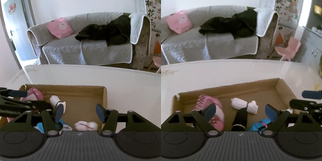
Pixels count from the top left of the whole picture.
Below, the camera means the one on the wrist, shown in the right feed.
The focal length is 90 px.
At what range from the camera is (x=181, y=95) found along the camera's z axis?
210mm

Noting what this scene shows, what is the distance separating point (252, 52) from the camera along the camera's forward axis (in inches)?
42.30

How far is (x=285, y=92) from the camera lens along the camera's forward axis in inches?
10.36

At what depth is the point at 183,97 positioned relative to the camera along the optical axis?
218 millimetres

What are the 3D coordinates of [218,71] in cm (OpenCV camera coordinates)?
(-8.8, -3.6, 35.4)

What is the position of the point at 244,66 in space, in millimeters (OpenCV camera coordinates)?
(14, -59, 394)

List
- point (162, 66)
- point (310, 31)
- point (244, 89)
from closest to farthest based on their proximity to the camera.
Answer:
point (244, 89), point (162, 66), point (310, 31)

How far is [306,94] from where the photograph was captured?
17.2 centimetres

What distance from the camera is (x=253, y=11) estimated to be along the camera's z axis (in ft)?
3.036

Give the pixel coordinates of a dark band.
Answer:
[247,104]

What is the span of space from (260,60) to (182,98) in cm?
37.5

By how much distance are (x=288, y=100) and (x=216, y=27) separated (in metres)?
0.985

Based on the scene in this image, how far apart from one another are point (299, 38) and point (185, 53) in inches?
61.96

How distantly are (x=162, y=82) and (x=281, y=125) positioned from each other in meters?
0.419

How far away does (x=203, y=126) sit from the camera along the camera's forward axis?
66mm

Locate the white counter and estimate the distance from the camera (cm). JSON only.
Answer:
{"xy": [216, 74], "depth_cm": 34.1}

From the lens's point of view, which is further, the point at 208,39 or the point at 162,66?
the point at 208,39

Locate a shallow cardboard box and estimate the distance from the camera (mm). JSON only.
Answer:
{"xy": [283, 86], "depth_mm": 270}

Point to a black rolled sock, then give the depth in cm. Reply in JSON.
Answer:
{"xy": [241, 116], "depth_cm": 19.7}

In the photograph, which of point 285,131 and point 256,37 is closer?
point 285,131

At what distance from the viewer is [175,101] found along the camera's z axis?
19.4 cm
